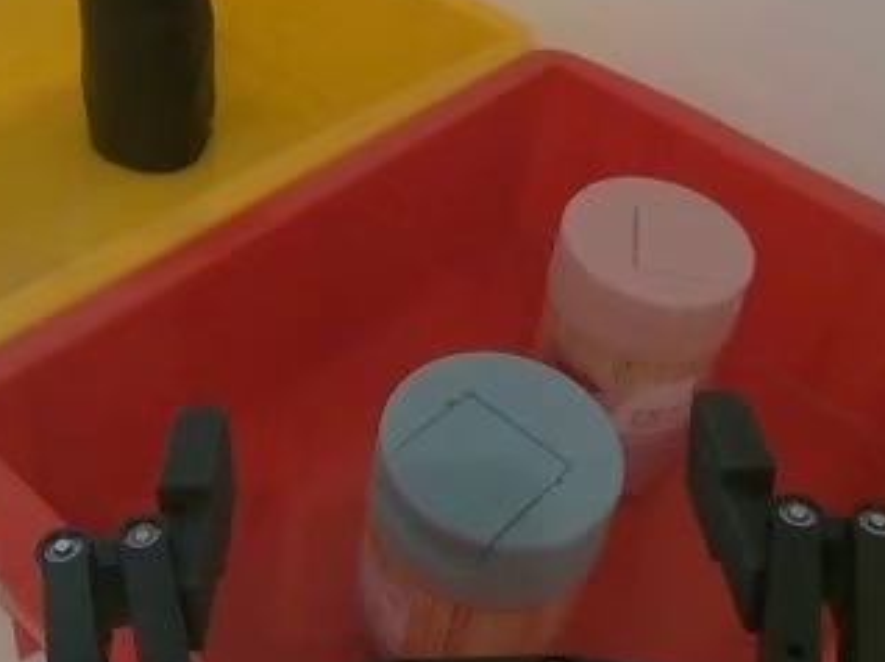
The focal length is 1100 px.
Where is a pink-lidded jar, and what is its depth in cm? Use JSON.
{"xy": [652, 265], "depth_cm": 27.1}
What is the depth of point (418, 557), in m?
0.212
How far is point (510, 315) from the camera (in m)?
0.369
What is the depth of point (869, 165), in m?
0.396
